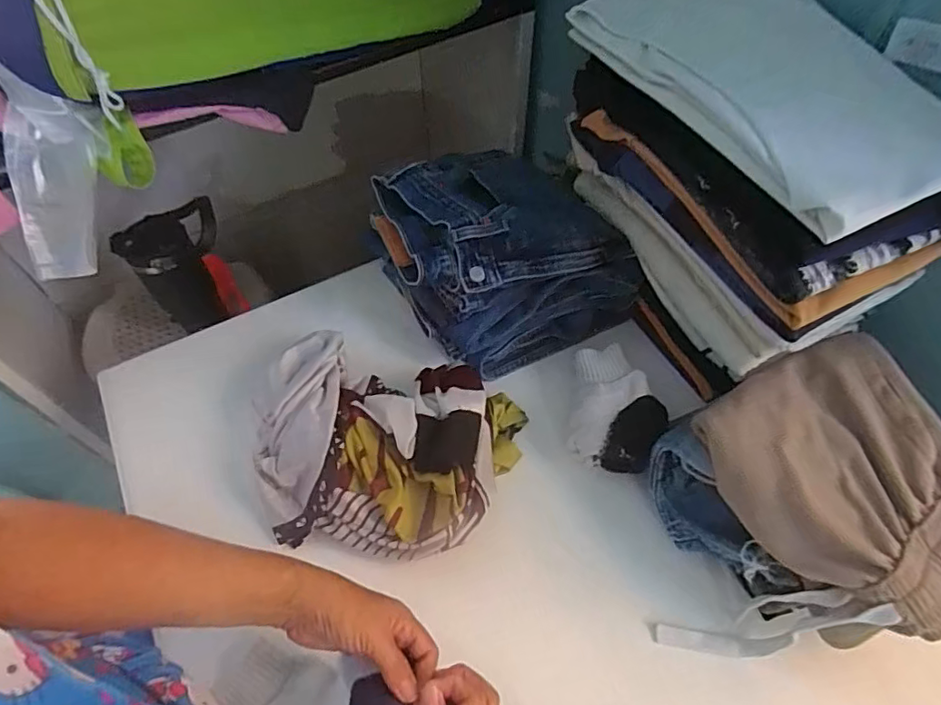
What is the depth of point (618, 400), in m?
0.551
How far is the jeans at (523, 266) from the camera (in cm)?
65.7
